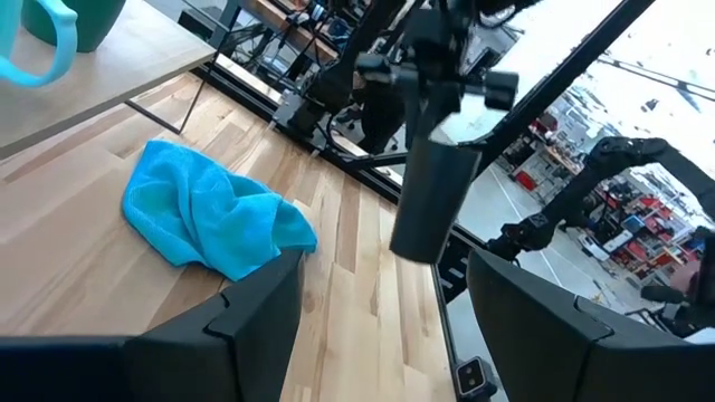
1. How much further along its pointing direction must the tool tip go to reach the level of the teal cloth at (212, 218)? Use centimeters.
Around 28.8 cm forward.
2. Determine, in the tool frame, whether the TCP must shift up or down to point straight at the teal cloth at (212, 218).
To aim directly at the teal cloth at (212, 218), the end effector must shift, in its own frame, down.
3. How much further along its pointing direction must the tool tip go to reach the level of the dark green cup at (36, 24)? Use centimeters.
Around 21.8 cm forward.
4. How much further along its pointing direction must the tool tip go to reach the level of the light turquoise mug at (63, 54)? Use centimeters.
Around 12.6 cm forward.
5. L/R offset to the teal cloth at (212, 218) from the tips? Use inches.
For the teal cloth at (212, 218): 7.1 in to the left.
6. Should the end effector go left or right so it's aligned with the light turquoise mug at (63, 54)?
Left, judging by the image.
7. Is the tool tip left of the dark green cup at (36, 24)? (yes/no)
No.
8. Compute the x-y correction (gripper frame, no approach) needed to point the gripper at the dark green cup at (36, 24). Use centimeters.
The alignment correction needed for the dark green cup at (36, 24) in the end effector's frame is 26.7 cm to the left and 9.2 cm up.
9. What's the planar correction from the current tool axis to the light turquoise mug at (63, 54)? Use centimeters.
The sideways and vertical offset from the gripper's axis to the light turquoise mug at (63, 54) is 18.2 cm to the left and 6.6 cm up.
